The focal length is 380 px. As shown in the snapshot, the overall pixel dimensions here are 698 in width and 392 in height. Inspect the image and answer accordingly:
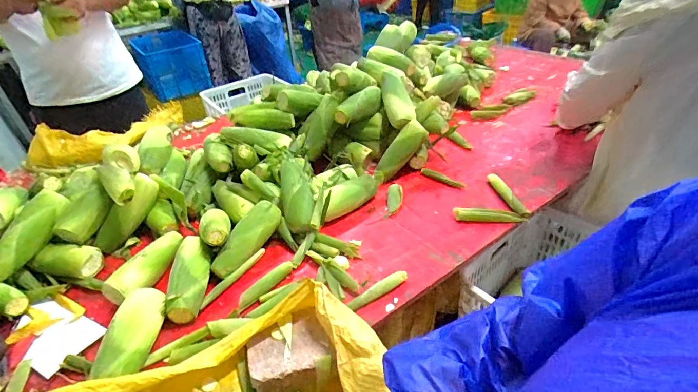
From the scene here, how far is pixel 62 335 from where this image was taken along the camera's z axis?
67.9 cm

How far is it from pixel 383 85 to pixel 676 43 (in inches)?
25.60

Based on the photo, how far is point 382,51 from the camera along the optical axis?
1.173m

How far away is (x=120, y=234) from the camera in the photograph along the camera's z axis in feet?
2.858

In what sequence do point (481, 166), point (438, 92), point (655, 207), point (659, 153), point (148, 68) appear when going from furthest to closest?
point (148, 68) > point (438, 92) > point (481, 166) > point (659, 153) > point (655, 207)

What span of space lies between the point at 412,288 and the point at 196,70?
2.346 metres

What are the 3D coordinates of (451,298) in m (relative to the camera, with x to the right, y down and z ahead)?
(0.315, 0.315, 1.155)

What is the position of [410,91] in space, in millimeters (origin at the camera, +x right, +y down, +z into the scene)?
(195, -332, 1191)

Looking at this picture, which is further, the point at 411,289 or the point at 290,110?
the point at 290,110

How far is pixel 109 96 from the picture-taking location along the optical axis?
147.0 cm

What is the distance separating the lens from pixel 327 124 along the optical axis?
3.299 feet

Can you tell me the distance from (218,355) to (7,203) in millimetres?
679

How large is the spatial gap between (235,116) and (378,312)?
2.361 ft

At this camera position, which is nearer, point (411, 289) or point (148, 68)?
point (411, 289)

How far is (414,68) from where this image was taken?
1.194 meters

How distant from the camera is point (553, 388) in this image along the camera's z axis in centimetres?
23.2

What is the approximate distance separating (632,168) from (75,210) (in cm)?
126.3

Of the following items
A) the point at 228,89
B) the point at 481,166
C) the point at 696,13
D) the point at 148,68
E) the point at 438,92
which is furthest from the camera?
the point at 148,68

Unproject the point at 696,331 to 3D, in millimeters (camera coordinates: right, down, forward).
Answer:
(176, 69, 191)

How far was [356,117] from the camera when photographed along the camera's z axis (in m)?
1.028

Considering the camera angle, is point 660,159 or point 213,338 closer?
point 213,338

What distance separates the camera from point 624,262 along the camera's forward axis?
266 mm

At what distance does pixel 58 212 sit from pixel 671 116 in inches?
51.28
